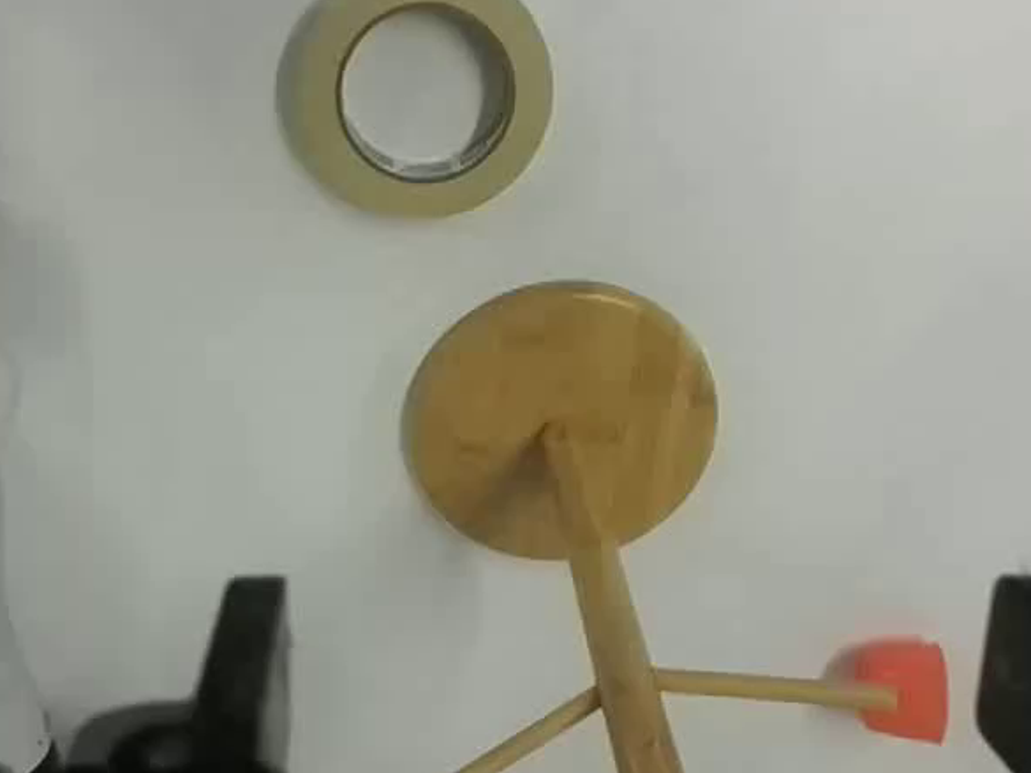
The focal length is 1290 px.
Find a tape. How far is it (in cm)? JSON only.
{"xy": [411, 189], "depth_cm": 62.0}
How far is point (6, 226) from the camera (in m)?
0.64
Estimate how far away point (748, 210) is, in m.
0.63
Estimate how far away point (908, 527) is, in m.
0.71
